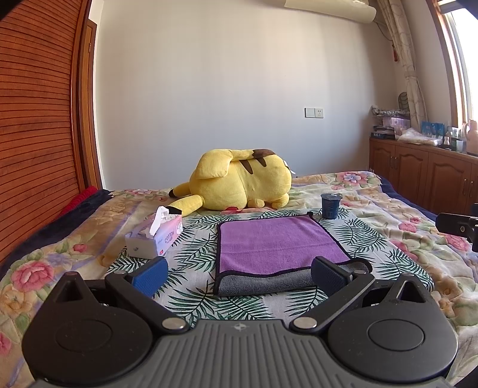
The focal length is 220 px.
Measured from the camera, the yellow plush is 29.8 inches away.
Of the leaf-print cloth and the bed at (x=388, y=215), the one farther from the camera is the bed.
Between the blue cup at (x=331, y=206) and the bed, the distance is 10.3 inches.
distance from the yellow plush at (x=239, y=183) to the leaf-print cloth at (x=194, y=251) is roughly 13.6 inches
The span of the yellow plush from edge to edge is 8.0 inches.
